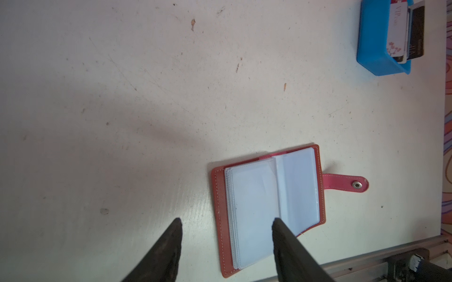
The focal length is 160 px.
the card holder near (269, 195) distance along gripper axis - 6.1 cm
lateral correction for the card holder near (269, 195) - right
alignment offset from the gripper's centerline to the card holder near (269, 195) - 4.5 cm right, then 3.6 cm down
